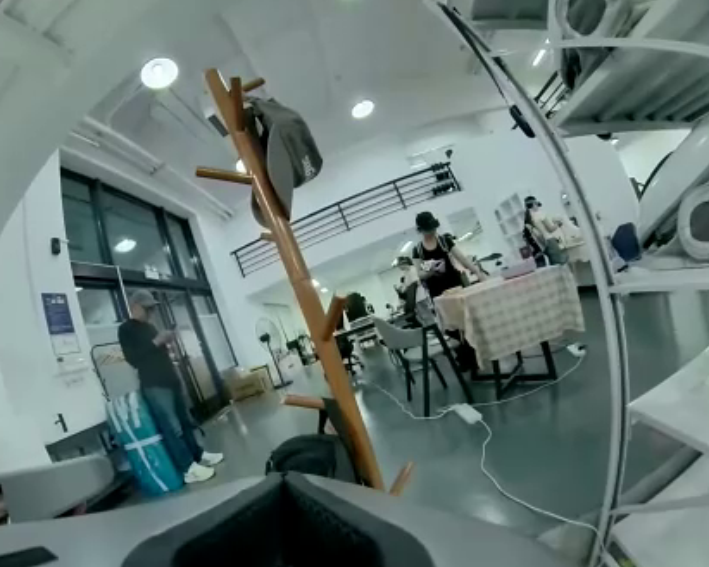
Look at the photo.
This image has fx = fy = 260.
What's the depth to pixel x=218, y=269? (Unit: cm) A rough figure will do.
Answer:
519 cm.
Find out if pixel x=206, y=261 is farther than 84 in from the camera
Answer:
Yep.
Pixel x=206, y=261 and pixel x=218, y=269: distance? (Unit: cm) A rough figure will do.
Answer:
33 cm.
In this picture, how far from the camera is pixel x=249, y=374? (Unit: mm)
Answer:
4180 mm.
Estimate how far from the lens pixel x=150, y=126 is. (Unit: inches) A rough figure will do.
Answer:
136 in.
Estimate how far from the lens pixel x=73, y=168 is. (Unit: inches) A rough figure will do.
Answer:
98 in.
